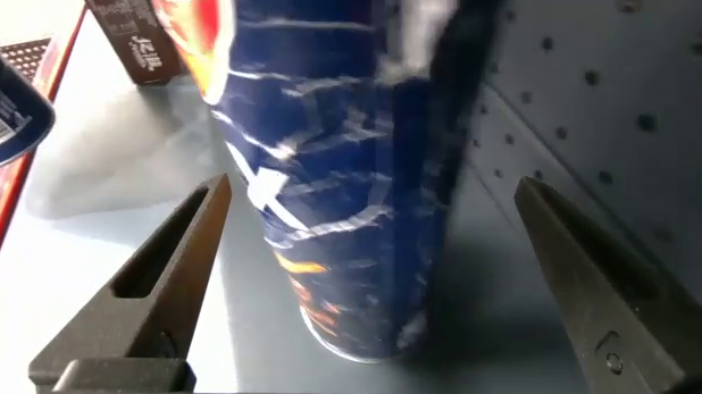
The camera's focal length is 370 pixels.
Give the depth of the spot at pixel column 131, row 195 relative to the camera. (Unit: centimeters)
24.7 cm

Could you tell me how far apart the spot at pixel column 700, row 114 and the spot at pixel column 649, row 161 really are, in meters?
0.021 m

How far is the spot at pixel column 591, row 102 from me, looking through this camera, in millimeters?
133 mm

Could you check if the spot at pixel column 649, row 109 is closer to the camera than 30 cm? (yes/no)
yes

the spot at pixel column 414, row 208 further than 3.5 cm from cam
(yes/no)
yes

